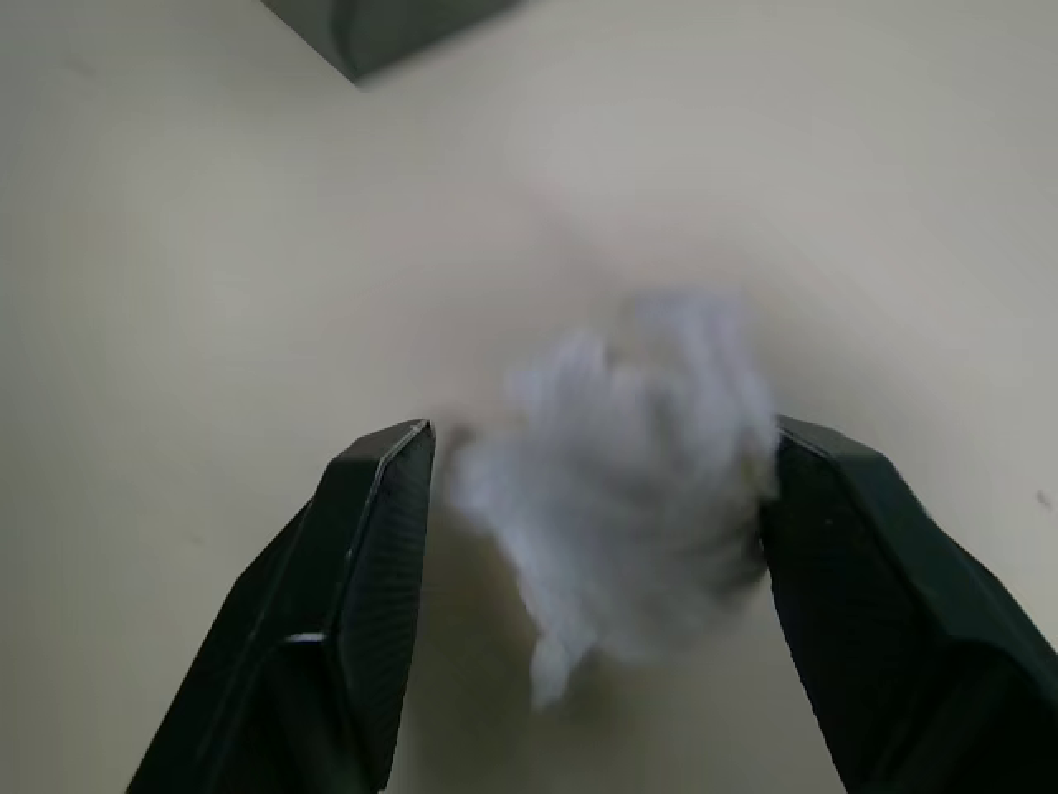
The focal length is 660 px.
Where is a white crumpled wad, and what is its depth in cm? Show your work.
Location: (637, 473)
Opposite edges: (567, 338), (691, 644)
Size in the image = √((691 − 567)² + (644 − 338)²) = 330 px
Actual size ≈ 4.6 cm
Depth = focal length × actual size / size in the image = 660 × 4.6 / 330 = 9.2 cm
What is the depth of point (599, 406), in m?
0.091
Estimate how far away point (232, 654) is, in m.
0.059
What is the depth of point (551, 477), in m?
0.091
